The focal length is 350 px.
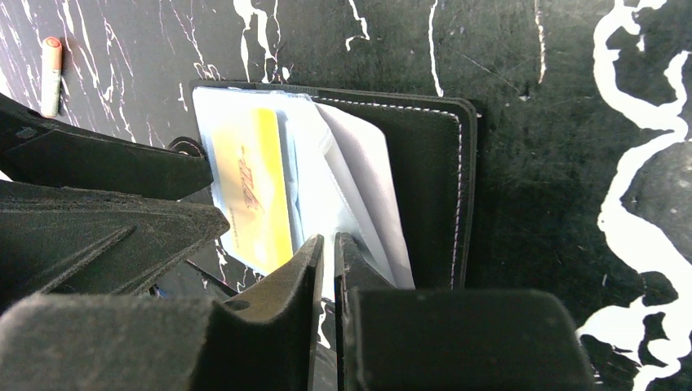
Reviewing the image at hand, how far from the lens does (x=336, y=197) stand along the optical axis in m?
0.14

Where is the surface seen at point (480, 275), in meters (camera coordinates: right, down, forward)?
(0.045, 0.026, 0.119)

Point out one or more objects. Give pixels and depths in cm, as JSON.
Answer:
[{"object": "card holder", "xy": [425, 180], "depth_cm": 11.8}]

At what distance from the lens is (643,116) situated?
79 mm

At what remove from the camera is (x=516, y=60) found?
0.299ft

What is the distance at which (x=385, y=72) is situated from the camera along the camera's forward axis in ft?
0.38

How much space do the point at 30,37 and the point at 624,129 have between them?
49.1cm

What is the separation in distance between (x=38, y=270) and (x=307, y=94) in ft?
0.38

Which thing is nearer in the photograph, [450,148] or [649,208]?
[649,208]

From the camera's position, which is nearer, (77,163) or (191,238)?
(191,238)

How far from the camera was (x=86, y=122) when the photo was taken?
1.088 feet

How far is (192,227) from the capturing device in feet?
0.47

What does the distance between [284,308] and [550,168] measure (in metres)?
0.08

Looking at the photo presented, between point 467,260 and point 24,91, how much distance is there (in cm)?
58.0

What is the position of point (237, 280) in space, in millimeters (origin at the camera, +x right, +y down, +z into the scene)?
(-75, 56, 241)

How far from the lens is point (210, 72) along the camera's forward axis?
0.18 m

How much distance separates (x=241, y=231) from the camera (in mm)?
188
